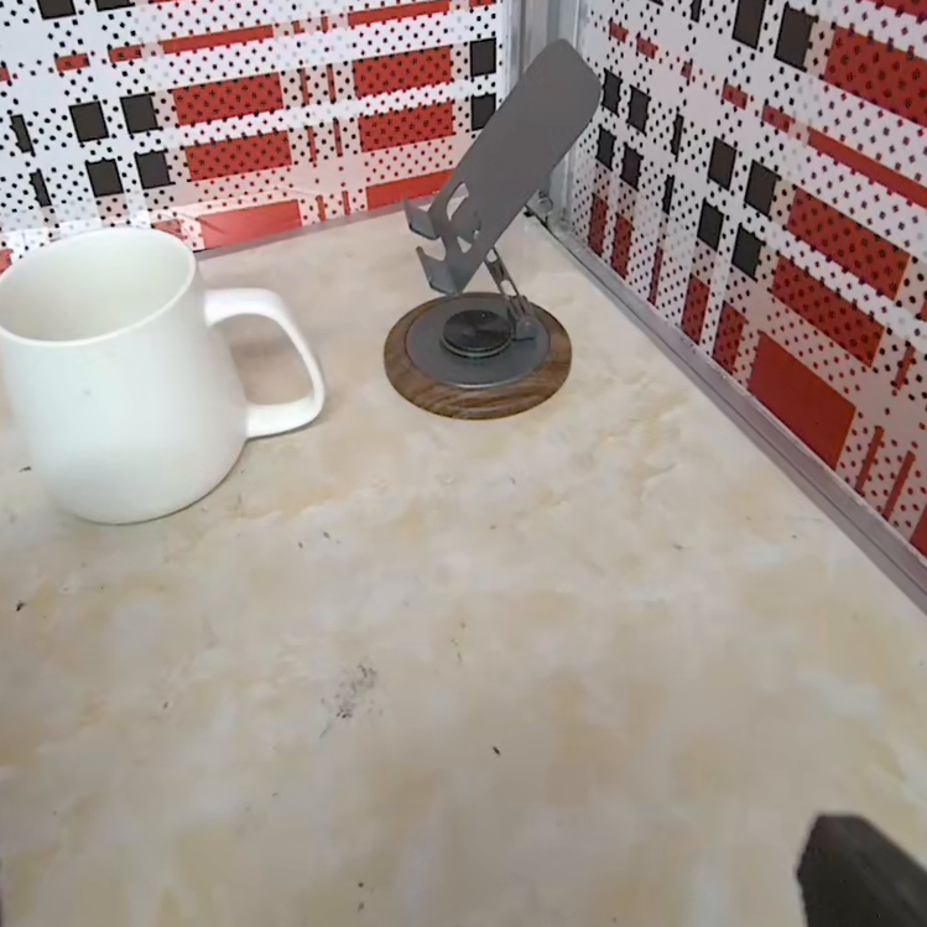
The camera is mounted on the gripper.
Input: Suppose the wooden disc stays put and the mug gets nudged away from it. Seen from the camera, does the mug slide left or right?
Output: left
Input: An arm moving in from the image's right side grabs the first object it reaches horizontally. Which is it, the mug or the wooden disc?
Output: the wooden disc
